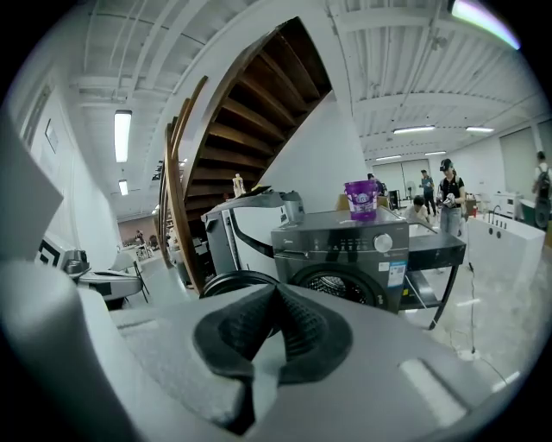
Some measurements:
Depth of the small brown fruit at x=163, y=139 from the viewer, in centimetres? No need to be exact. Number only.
Can't see any small brown fruit.
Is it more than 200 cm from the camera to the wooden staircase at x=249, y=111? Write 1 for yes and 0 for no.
0
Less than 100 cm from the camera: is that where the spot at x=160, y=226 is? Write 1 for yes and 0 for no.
0
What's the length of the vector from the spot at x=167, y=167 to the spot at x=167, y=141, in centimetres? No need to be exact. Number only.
37
